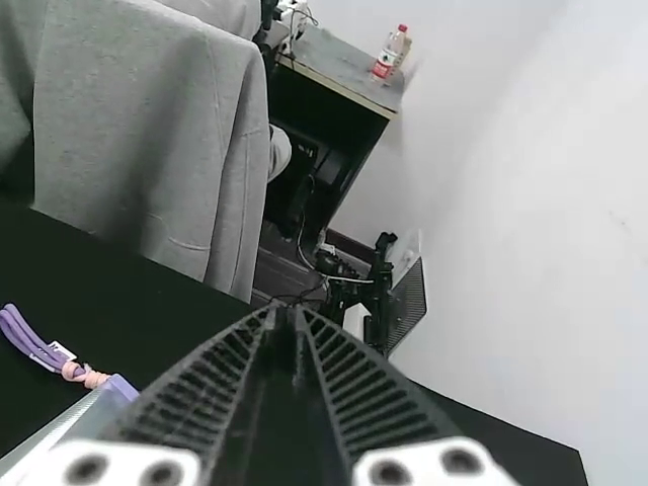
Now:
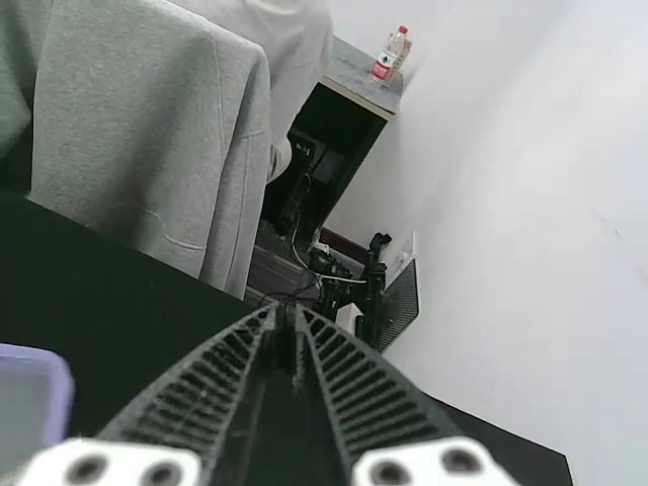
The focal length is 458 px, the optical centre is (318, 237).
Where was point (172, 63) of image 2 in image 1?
[168, 65]
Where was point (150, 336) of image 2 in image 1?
[153, 338]
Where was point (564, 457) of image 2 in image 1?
[577, 452]
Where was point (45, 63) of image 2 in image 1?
[42, 71]
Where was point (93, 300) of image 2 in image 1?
[96, 304]
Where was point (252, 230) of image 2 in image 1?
[256, 229]
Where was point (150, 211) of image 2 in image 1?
[153, 214]
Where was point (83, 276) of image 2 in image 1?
[85, 281]
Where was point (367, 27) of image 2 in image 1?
[365, 27]
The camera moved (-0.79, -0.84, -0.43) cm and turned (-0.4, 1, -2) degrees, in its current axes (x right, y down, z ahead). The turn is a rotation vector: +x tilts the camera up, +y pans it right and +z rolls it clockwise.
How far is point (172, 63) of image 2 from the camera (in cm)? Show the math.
In image 1: (168, 65)
Lens distortion: small
With the camera's turn undone = (168, 65) rotated by (0.4, -1, 2) degrees = (165, 55)
Disparity in y = 55 - 63 = -8 px, too small to triangulate
Estimated depth: about 60.0 cm
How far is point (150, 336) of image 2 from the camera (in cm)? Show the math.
In image 1: (153, 338)
Lens distortion: small
With the camera's turn undone = (153, 338) rotated by (0.4, -1, 2) degrees = (141, 329)
Disparity in x = 141 - 150 = -9 px, too small to triangulate
Estimated depth: about 49.2 cm
